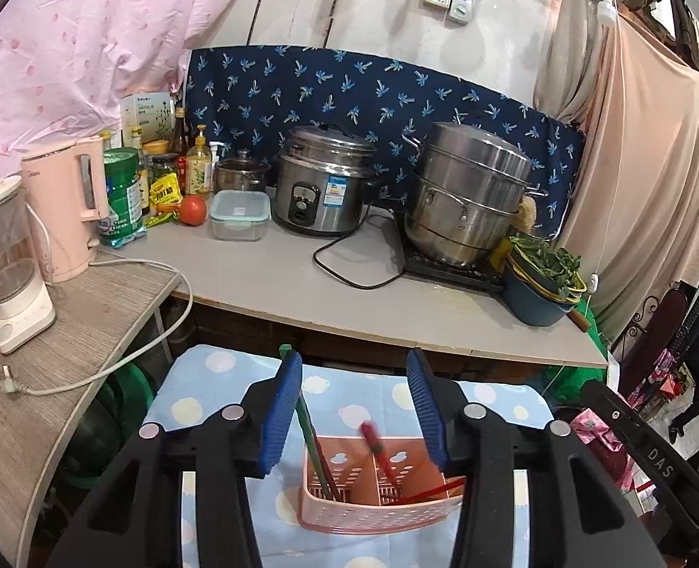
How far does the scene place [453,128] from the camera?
556 mm

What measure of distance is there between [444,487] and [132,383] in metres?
0.63

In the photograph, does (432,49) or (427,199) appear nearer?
(427,199)

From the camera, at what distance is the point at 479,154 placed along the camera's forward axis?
0.54 metres

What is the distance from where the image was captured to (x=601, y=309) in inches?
38.30

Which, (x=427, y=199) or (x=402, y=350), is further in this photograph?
(x=427, y=199)

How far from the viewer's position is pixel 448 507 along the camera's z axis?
0.21 m

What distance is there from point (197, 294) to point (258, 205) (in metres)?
0.31

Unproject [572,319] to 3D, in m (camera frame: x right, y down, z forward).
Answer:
(0.682, 0.112, 0.714)

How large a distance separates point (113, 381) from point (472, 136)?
35.78 inches

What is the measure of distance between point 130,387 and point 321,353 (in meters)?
0.44

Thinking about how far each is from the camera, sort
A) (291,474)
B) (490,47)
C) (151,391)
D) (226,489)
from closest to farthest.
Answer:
1. (226,489)
2. (291,474)
3. (151,391)
4. (490,47)

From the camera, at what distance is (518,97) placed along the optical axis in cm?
82.3

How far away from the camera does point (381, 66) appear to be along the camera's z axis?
28.46 inches

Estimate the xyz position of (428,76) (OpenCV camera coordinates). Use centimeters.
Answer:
(24.3, -64.2, 73.0)

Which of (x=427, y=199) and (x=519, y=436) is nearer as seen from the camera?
(x=519, y=436)

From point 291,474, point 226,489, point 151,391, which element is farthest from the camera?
point 151,391

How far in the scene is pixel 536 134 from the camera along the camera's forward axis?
2.573 ft

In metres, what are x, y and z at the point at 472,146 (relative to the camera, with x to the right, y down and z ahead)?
(0.259, -0.287, 0.536)

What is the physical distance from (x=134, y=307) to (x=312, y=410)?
32.0 cm

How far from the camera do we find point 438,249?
0.68 metres

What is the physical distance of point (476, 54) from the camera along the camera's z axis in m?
0.75

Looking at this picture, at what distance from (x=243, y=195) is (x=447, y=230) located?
1.710 ft
